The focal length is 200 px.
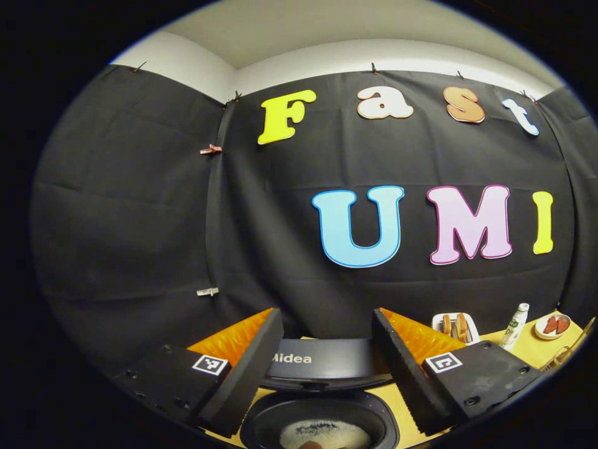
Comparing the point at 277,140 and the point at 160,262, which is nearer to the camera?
the point at 160,262

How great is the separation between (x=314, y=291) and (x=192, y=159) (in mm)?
841

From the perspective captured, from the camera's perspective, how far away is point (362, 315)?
64.4 cm

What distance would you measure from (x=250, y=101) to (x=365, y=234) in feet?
3.226

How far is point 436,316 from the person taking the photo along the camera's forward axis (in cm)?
43.9

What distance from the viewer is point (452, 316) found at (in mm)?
380

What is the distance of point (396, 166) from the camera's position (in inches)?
24.66

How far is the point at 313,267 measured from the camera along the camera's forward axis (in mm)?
719

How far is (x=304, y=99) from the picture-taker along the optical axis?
0.766m

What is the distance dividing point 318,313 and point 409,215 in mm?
538

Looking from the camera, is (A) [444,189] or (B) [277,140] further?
(B) [277,140]

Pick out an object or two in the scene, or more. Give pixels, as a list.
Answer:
- inner pot (317, 424)
- wire holder (569, 349)

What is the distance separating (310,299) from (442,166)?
758 mm

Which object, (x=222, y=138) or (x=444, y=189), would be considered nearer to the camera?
(x=444, y=189)

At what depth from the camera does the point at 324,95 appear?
0.735 metres

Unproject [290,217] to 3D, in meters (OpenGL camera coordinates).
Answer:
(-0.033, 0.029, -0.769)

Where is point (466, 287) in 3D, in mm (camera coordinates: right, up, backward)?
(600, -267, -503)

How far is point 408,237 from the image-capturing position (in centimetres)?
60.5
